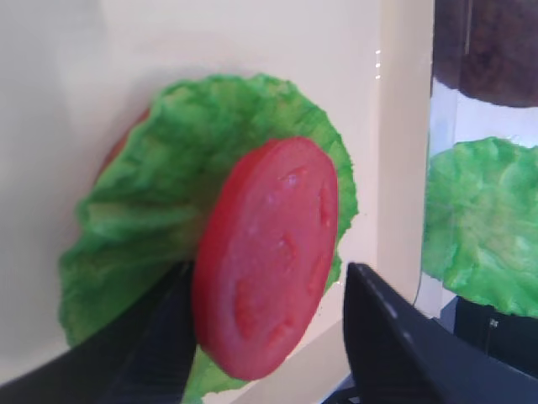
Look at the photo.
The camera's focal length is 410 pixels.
Figure out the distance from the fingertips to the tomato slice at (269,262). (Unit: mm) Reply in plain English.
=> Approximately 6 millimeters.
